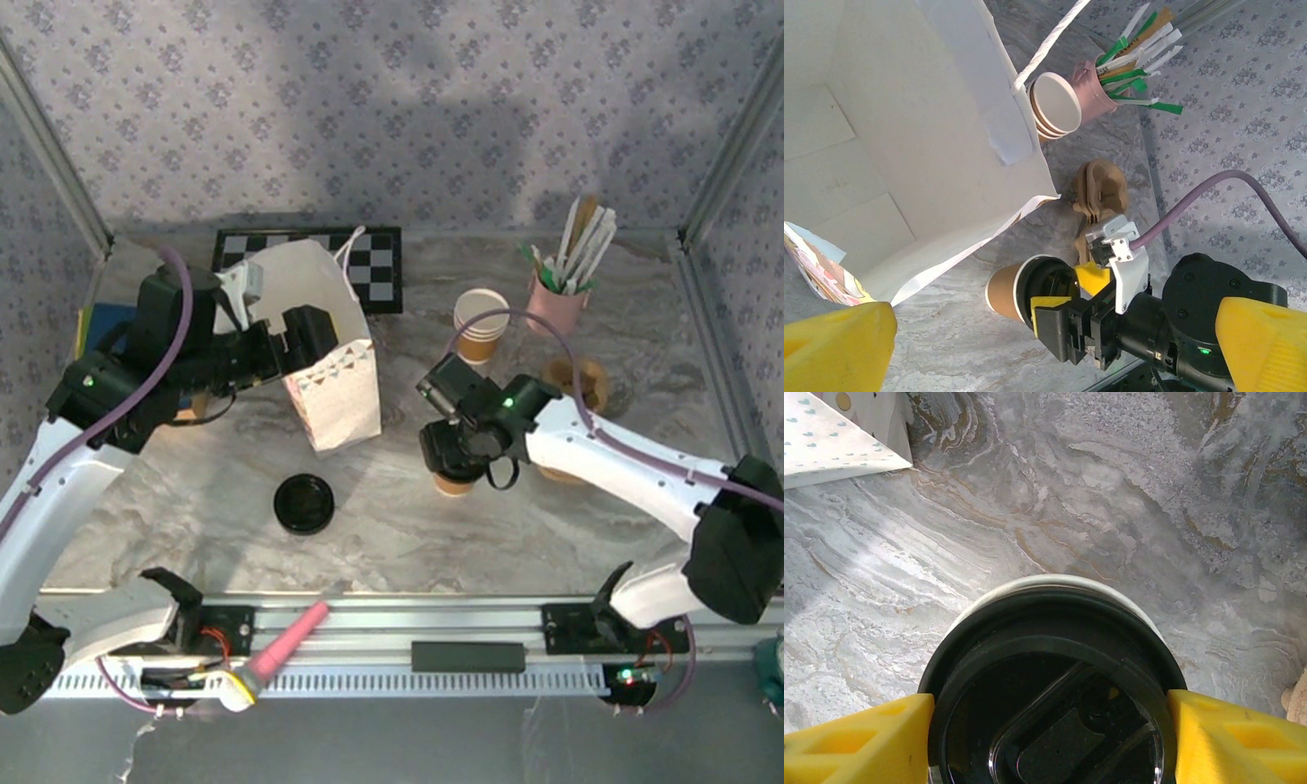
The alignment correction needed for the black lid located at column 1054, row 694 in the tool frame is 0.1 centimetres right and 0.7 centimetres up.
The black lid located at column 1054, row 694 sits 8.9 centimetres from the camera.
